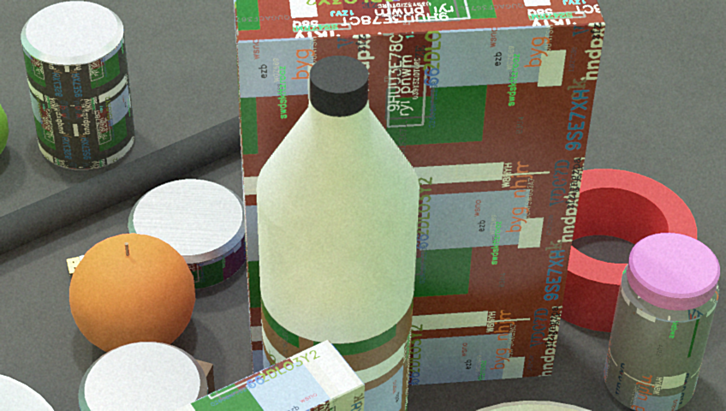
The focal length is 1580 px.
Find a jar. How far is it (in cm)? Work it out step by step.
Location: (662, 322)
Edge pixels: (615, 314), (709, 332)
Apparent span = √((709 - 615)² + (332 - 314)²) = 96 px
Real span ≈ 5.9 cm
Depth = focal length × real span / apparent span = 1580 × 5.9 / 96 = 97.1 cm
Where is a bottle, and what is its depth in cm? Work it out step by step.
Location: (340, 237)
Edge pixels: (258, 227), (416, 236)
Apparent span = √((416 - 258)² + (236 - 227)²) = 158 px
Real span ≈ 8.6 cm
Depth = focal length × real span / apparent span = 1580 × 8.6 / 158 = 86.0 cm
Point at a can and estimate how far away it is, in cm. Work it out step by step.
Location: (79, 85)
Edge pixels: (30, 91), (129, 80)
Apparent span = √((129 - 30)² + (91 - 80)²) = 100 px
Real span ≈ 7.2 cm
Depth = focal length × real span / apparent span = 1580 × 7.2 / 100 = 113.8 cm
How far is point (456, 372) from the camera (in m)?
1.051
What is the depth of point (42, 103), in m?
1.162
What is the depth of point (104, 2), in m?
1.357
